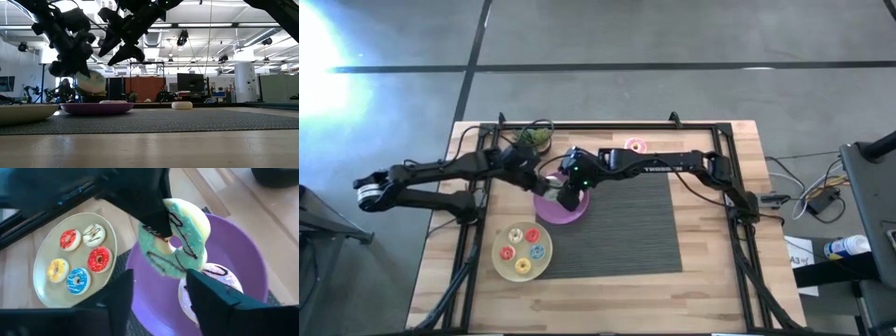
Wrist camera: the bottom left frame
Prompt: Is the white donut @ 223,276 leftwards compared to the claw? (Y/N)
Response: N.

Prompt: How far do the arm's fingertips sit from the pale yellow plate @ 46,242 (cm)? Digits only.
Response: 33.0

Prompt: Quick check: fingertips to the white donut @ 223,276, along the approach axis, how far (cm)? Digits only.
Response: 7.6

